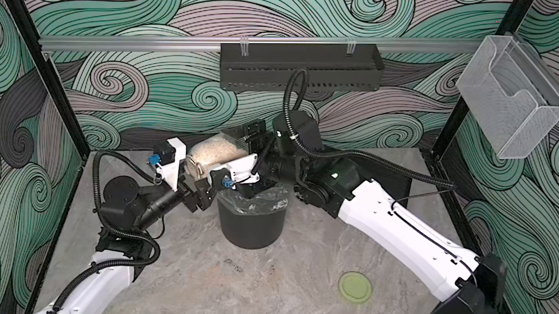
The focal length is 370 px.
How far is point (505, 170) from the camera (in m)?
0.97
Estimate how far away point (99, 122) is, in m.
1.19
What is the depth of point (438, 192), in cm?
113.9
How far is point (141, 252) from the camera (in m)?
0.63
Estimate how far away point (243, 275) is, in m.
0.95
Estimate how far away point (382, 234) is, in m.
0.52
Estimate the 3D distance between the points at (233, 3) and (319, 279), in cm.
72.0
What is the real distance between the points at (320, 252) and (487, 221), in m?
0.49
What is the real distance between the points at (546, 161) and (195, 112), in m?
0.91
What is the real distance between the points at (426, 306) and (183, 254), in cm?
62.4
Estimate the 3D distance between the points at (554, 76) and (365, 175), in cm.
59.5
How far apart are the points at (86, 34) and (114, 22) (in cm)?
8.4
